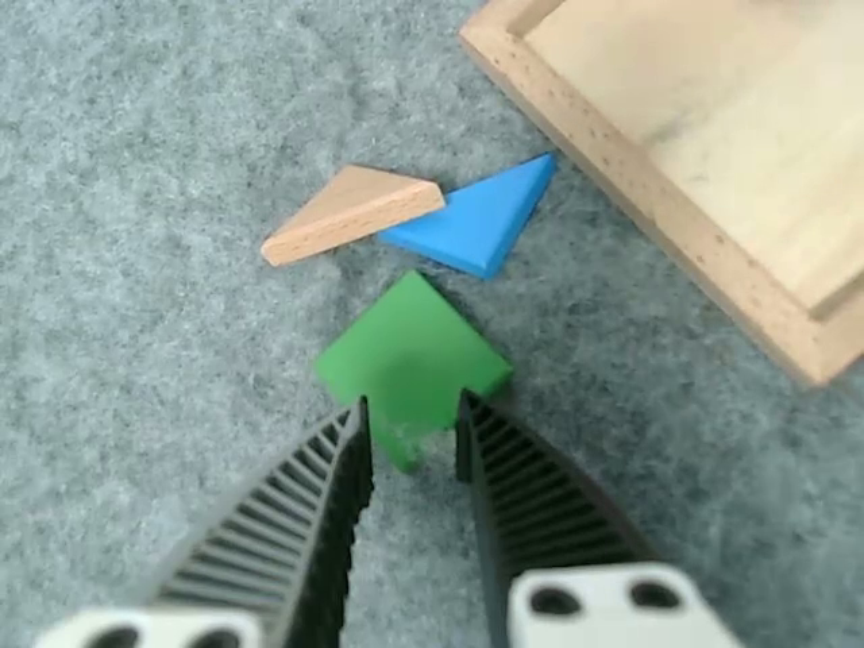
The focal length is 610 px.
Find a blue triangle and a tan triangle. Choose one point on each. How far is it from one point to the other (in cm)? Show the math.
Blue triangle: pixel (469, 235), depth ≈ 13.6 cm
Tan triangle: pixel (365, 201), depth ≈ 13.8 cm
Offset across the image ≈ 2.5 cm
Depth offset = 13.8 - 13.6 = 0.2 cm
Distance = √(offset across the image² + depth offset²) = √(2.5² + 0.2²) = 2.5 cm
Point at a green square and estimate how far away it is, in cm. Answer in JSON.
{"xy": [409, 354], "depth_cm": 13.6}
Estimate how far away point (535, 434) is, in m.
0.108
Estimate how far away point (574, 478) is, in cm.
9.7
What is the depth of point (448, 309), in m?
0.135
